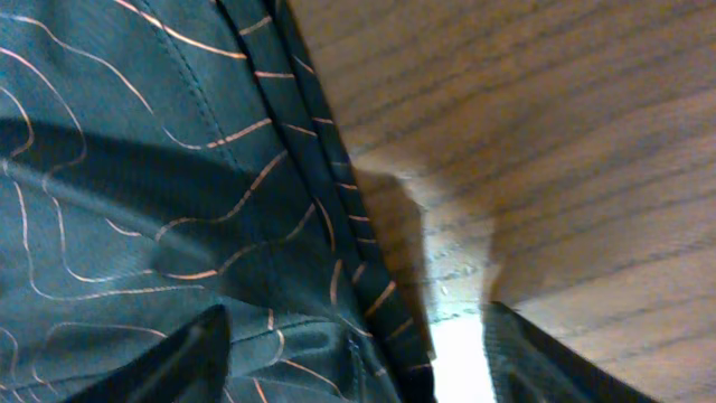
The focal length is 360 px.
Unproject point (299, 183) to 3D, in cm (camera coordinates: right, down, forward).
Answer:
(-1.4, -0.4, 9.2)

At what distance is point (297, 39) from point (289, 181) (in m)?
0.03

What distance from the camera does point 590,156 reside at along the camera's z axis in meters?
0.08

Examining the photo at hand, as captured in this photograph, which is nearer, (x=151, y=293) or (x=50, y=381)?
(x=151, y=293)

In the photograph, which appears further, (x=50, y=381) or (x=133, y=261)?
(x=50, y=381)

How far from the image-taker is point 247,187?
94 mm

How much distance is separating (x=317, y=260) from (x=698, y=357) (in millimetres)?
97

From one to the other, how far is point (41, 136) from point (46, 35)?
29 mm

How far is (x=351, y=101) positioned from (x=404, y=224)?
0.111 ft

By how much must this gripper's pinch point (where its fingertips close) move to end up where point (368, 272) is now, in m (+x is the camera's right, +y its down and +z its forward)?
(0.004, -0.016, 0.001)

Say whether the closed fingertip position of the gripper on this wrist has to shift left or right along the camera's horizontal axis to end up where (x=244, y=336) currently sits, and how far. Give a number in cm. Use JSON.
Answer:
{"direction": "left", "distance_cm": 3.3}

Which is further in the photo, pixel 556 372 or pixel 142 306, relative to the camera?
pixel 142 306

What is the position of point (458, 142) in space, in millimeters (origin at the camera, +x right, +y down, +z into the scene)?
(24, -13, 85)

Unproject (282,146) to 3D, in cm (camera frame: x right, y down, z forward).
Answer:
(-1.8, -1.3, 8.9)

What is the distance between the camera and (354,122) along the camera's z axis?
8.9 cm

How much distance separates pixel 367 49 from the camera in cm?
8.3

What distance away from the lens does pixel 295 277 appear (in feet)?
0.31

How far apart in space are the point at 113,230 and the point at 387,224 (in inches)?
3.27

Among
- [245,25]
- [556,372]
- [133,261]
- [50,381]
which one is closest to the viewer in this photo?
[556,372]

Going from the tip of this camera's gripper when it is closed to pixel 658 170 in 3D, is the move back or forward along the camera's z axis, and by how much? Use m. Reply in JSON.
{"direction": "back", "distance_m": 0.017}

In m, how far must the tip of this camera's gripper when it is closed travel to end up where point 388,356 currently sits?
0.01

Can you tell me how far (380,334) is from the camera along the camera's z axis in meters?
0.10

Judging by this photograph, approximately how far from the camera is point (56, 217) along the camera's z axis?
0.11m

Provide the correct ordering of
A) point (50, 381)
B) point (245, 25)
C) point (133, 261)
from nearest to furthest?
point (245, 25), point (133, 261), point (50, 381)

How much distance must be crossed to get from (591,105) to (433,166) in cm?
3.5

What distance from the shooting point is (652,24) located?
6.9 centimetres

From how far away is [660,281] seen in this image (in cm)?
8.5
